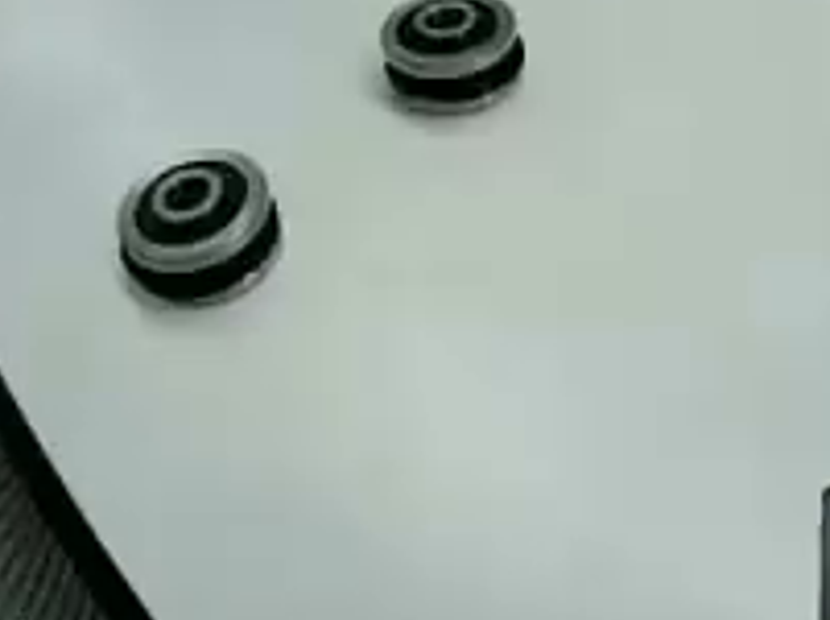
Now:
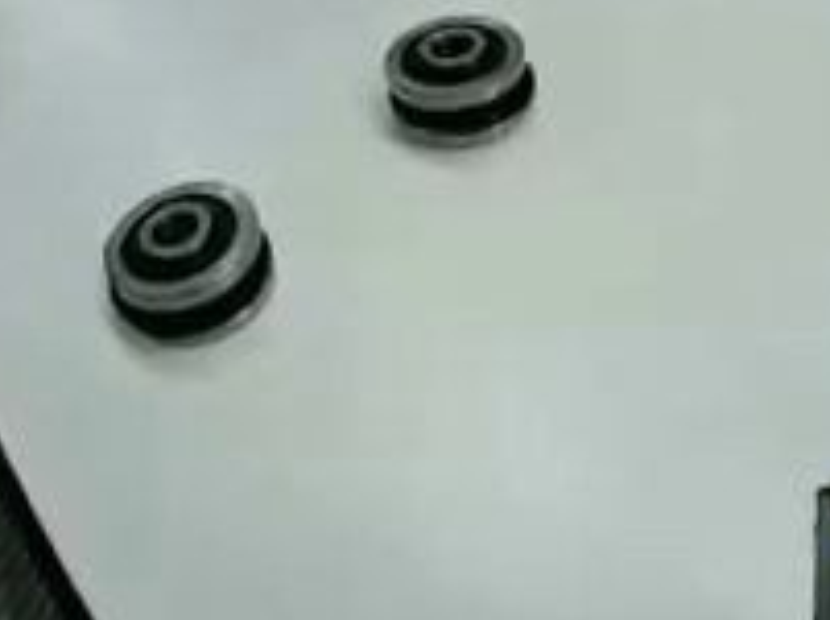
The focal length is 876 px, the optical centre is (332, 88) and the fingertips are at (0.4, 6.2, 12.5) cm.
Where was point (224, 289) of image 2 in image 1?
[233, 253]
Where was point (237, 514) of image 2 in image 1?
[255, 467]
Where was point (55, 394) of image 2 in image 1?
[71, 354]
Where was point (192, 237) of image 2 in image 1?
[202, 202]
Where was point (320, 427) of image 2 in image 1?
[331, 382]
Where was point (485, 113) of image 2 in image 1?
[477, 83]
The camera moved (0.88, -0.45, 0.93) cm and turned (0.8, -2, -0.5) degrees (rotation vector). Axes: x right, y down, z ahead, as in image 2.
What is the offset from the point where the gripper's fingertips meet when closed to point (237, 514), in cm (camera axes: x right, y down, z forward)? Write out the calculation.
In image 1: (255, 467)
Lens distortion: too large to triangulate
Depth ≈ 16.8 cm
Right of the camera ≈ -2.0 cm
Down from the camera ≈ 9.0 cm
From the fingertips = (right, down, depth) − fingertips = (-2.0, 9.0, 16.8) − (0.4, 6.2, 12.5) = (-2.4, 2.8, 4.3) cm
Would the fingertips close on that exact spot? no
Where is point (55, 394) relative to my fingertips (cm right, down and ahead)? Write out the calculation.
In image 1: (71, 354)
Lens distortion: too large to triangulate
Depth ≈ 20.4 cm
Right of the camera ≈ -7.0 cm
Down from the camera ≈ 7.7 cm
From the fingertips = (right, down, depth) − fingertips = (-7.0, 7.7, 20.4) − (0.4, 6.2, 12.5) = (-7.4, 1.5, 7.9) cm
Would the fingertips close on that exact spot? no
